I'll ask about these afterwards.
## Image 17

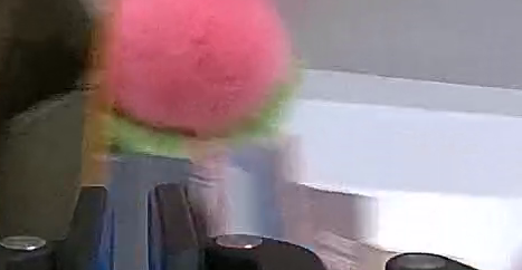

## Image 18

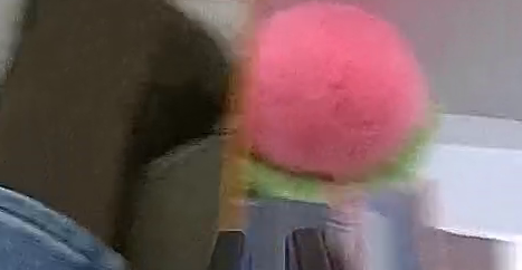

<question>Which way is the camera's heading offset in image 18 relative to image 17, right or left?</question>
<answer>left</answer>
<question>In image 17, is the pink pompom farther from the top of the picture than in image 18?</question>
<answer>no</answer>
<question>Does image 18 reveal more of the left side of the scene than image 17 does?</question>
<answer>yes</answer>
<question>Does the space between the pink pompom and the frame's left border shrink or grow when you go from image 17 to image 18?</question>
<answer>grow</answer>
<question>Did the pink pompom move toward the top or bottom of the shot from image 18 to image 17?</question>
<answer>top</answer>
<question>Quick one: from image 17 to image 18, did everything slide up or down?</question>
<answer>down</answer>
